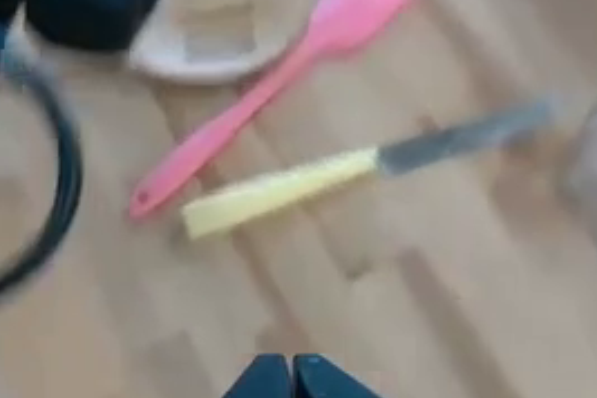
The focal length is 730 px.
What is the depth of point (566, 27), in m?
0.41
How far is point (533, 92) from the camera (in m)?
0.41
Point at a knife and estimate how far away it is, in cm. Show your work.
Position in the image: (253, 197)
Endpoints: (183, 222), (550, 107)
Size in pixels = sqrt((550 - 183)^2 + (222 - 107)^2) = 385 px
Physical size ≈ 21.3 cm
Distance = focal length * physical size / size in pixels = 730 * 21.3 / 385 = 40.4 cm
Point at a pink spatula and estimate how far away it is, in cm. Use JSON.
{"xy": [363, 1], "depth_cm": 42.3}
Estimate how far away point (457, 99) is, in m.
0.41
